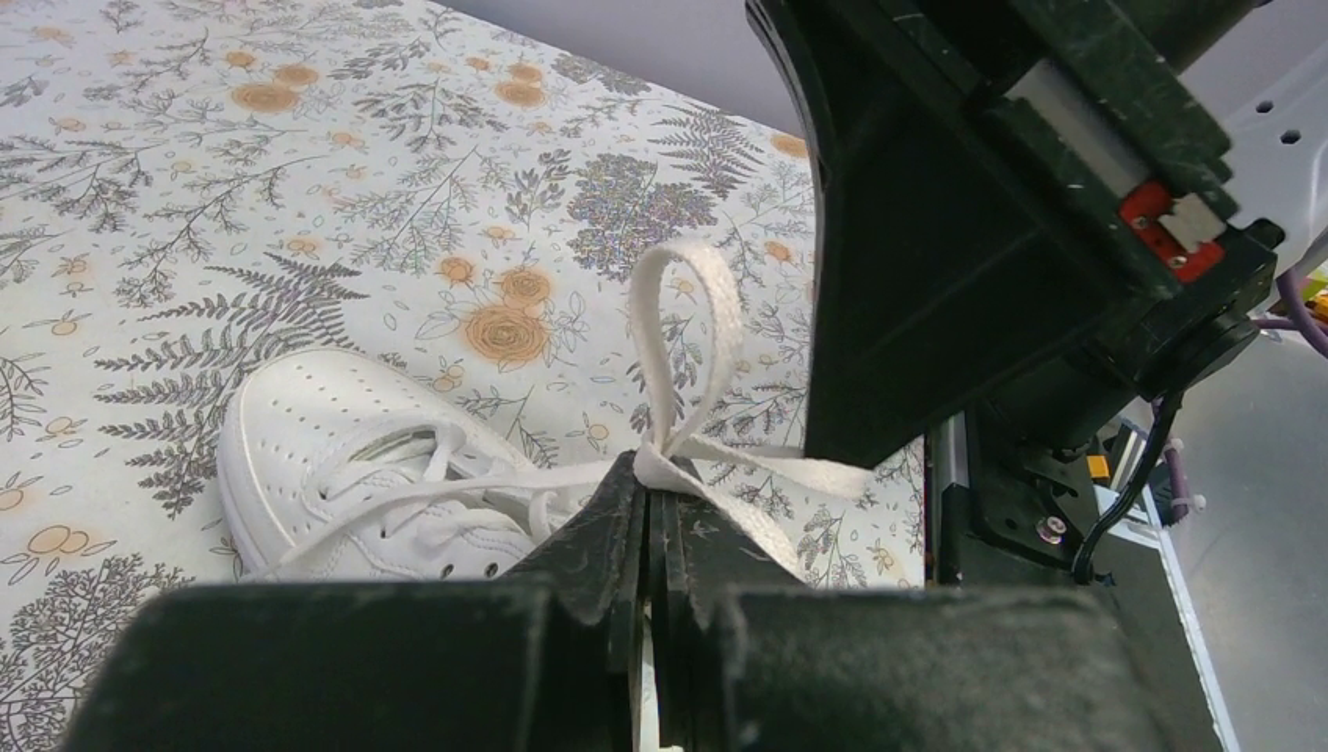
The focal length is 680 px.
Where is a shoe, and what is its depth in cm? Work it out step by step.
Pixel: (343, 437)
Opposite edges: (218, 465), (531, 465)
Span in the image = 531 − 218 = 313 px
Actual span ≈ 10.4 cm
Depth = focal length × actual span ÷ span in the image = 680 × 10.4 ÷ 313 = 22.6 cm
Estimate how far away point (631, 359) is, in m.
0.366
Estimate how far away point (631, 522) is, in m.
0.099
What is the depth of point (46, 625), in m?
0.215
